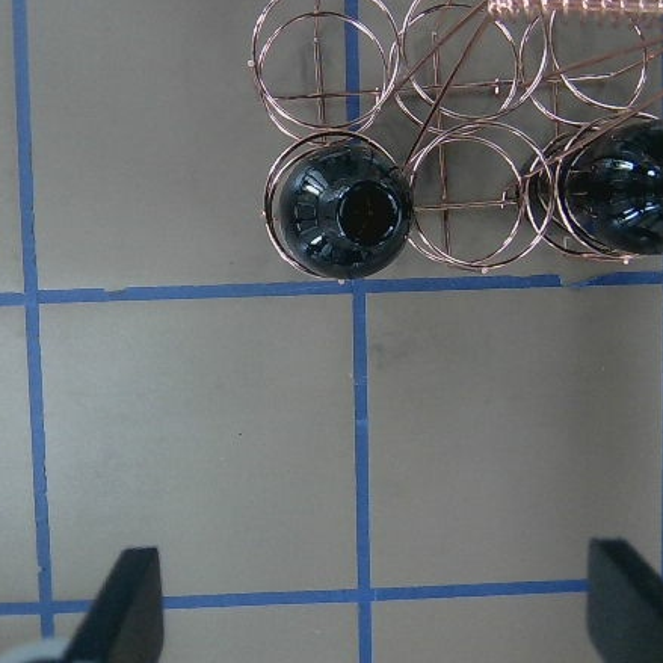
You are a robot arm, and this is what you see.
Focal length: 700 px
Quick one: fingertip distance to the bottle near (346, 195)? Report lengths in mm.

146 mm

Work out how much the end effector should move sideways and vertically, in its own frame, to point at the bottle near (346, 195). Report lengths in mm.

left by 1 mm; up by 89 mm

